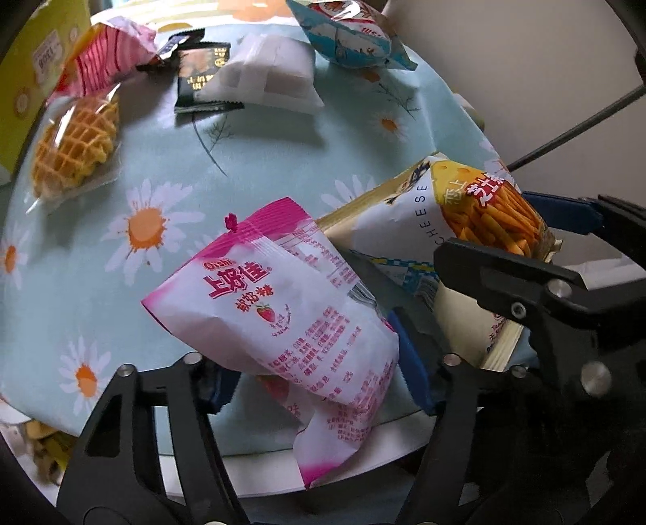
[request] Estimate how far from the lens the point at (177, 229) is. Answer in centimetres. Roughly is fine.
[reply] 12 centimetres.
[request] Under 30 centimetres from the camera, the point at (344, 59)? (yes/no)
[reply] Yes.
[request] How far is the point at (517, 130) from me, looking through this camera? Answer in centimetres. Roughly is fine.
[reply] 45 centimetres.
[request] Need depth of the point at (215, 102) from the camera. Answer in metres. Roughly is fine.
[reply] 0.15 metres.
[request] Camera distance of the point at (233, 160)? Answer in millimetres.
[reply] 145 millimetres.
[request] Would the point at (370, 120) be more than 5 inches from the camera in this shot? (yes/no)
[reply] Yes.
